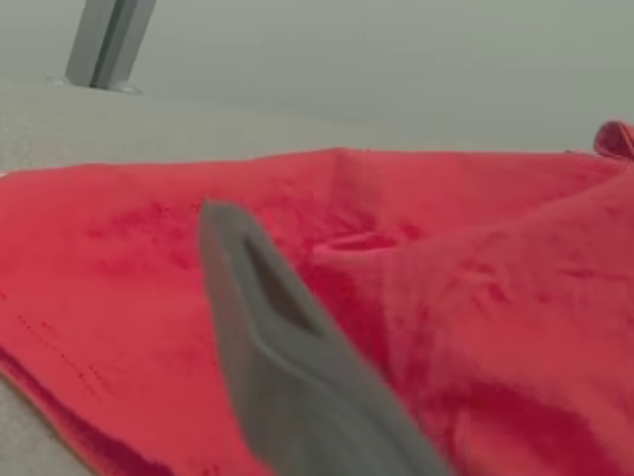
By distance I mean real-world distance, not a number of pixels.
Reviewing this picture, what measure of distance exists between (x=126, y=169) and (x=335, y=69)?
23.65 inches

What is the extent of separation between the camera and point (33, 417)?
224 mm

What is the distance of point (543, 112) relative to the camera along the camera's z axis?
1.060 m

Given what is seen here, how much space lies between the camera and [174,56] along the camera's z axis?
78.7 centimetres

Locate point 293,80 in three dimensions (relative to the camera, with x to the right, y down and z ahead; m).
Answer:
(-0.023, -0.164, 0.870)

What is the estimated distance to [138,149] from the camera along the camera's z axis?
15.31 inches

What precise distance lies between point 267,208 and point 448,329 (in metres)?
0.096

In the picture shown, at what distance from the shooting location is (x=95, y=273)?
10.84 inches

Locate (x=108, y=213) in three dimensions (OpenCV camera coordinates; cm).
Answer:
(-7.4, -0.8, 29.0)

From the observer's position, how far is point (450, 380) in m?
0.262

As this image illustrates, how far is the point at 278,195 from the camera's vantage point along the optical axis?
33.8 centimetres

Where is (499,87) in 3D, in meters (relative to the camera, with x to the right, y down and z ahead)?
(0.197, -0.171, 1.001)

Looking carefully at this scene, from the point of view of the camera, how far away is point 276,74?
2.806ft

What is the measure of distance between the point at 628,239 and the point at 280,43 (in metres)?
0.600

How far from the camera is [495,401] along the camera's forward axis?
0.851 feet
